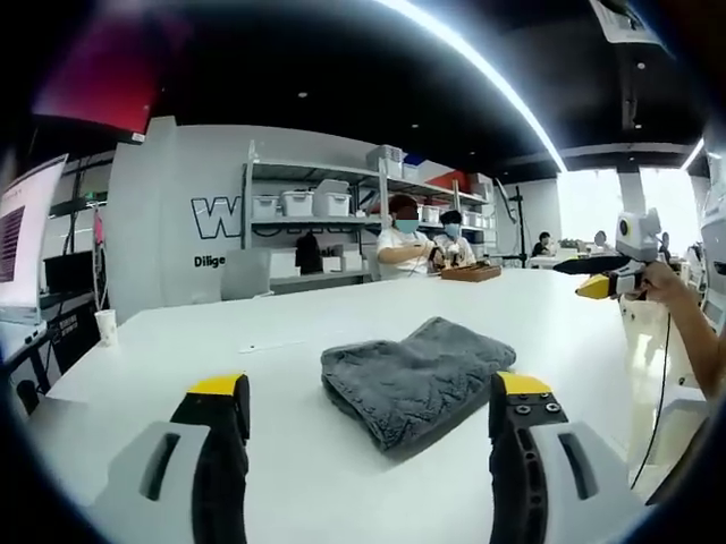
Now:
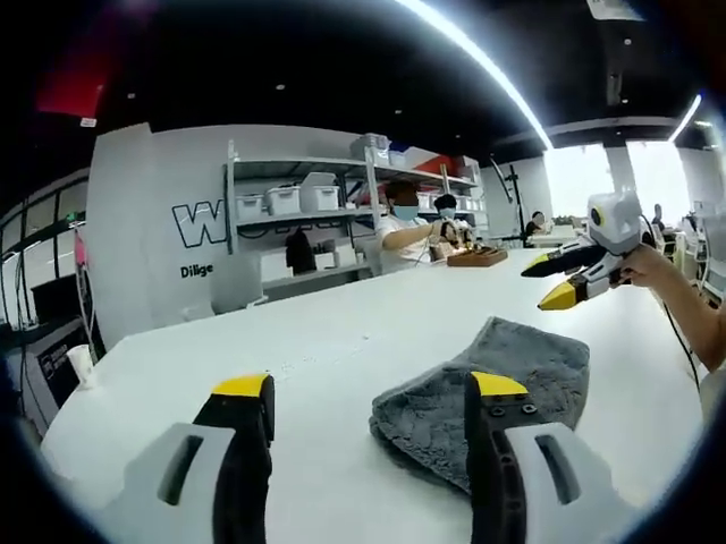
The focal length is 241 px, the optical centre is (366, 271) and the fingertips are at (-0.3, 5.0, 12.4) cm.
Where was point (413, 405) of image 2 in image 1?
[347, 359]
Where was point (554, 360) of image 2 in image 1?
[467, 351]
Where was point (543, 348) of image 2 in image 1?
[468, 343]
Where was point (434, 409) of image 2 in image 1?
[361, 365]
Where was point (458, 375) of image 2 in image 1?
[386, 348]
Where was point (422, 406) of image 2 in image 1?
[353, 361]
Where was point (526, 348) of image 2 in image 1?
[453, 341]
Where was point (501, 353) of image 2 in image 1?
[432, 342]
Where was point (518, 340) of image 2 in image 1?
[449, 335]
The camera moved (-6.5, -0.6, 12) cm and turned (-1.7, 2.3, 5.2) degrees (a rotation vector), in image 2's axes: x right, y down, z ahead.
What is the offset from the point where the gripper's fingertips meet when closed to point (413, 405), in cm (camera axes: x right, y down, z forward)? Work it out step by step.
In image 1: (347, 359)
Lens distortion: too large to triangulate
Depth: about 17.8 cm
Right of the camera: about 3.9 cm
Down from the camera: about 11.3 cm
Offset = (right, down, depth) - fingertips = (3.9, 11.3, 17.8) - (-0.3, 5.0, 12.4) = (4.2, 6.3, 5.4) cm
Between the fingers? no
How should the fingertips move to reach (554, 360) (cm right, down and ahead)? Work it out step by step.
In image 1: (467, 351)
Lens distortion: too large to triangulate
Depth: about 18.6 cm
Right of the camera: about 20.1 cm
Down from the camera: about 9.6 cm
Offset = (right, down, depth) - fingertips = (20.1, 9.6, 18.6) - (-0.3, 5.0, 12.4) = (20.4, 4.6, 6.2) cm
Between the fingers? no
